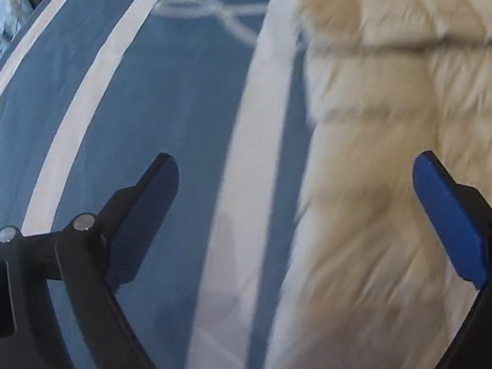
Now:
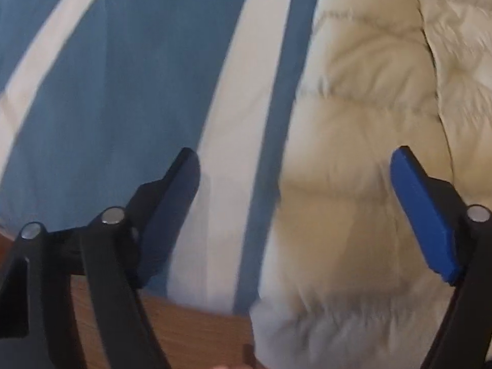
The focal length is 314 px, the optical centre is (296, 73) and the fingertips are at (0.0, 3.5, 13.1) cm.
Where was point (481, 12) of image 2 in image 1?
out of view
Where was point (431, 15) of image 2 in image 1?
[451, 153]
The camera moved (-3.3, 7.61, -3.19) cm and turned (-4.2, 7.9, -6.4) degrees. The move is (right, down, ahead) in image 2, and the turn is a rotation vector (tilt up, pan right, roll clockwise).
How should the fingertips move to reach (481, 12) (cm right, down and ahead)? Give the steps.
Match in image 1: out of view, so can't triangulate
Estimated depth ≈ 19.5 cm
Right of the camera ≈ 13.3 cm
Down from the camera ≈ -4.4 cm
From the fingertips = (right, down, depth) − fingertips = (13.3, -4.4, 19.5) − (0.0, 3.5, 13.1) = (13.3, -7.9, 6.4) cm
Is that point where the fingertips would close? no
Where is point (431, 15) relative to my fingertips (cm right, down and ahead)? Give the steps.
Match in image 1: (451, 153)
Lens distortion: too large to triangulate
Estimated depth ≈ 18.3 cm
Right of the camera ≈ 8.5 cm
Down from the camera ≈ -3.7 cm
From the fingertips = (right, down, depth) − fingertips = (8.5, -3.7, 18.3) − (0.0, 3.5, 13.1) = (8.5, -7.2, 5.2) cm
Is that point where the fingertips would close? no
